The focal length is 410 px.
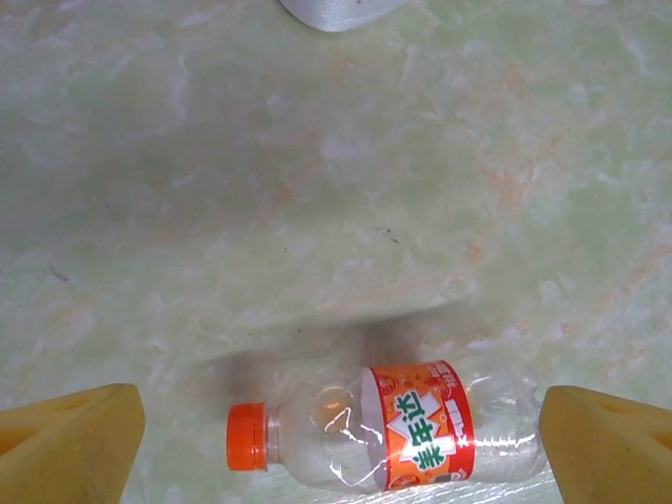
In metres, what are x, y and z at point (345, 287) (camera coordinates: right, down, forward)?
(0.006, 0.021, 0.245)

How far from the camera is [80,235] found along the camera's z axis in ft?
0.752

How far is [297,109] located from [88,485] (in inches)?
8.73

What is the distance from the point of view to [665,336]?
0.268m

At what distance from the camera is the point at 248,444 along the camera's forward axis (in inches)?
7.32

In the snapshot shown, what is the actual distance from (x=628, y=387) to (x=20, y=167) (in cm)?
38.9

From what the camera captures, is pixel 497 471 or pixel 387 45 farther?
pixel 387 45

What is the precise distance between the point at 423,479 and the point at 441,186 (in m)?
0.165

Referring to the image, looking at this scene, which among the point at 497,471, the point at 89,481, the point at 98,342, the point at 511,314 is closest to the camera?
the point at 89,481

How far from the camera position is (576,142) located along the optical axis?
276mm

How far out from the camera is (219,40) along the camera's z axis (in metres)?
0.252

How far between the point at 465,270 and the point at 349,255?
2.90 inches

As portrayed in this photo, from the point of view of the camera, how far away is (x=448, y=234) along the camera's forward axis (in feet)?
0.843

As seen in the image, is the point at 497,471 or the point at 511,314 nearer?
the point at 497,471

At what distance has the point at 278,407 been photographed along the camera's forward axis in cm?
20.9

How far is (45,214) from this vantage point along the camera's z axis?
22.8 centimetres

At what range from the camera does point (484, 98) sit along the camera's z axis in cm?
27.1

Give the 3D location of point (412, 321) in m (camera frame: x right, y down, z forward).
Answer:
(0.046, 0.042, 0.248)

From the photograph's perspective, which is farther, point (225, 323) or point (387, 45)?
point (387, 45)

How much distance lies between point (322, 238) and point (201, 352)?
95mm

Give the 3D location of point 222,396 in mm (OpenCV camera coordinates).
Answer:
(-64, 81, 229)

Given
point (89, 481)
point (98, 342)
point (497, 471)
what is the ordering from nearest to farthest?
point (89, 481) → point (497, 471) → point (98, 342)

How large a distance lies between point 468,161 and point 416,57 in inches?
3.01
